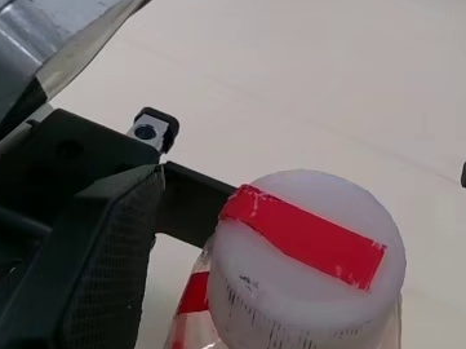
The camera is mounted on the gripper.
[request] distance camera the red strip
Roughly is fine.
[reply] 0.10 metres
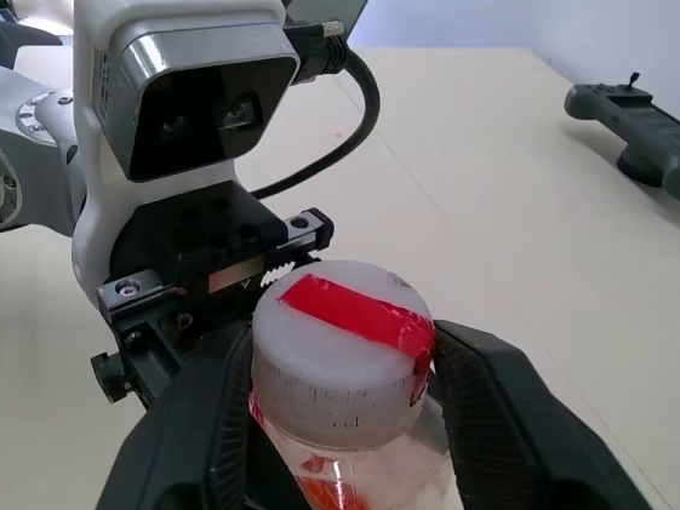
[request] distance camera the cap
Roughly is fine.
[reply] 0.10 metres
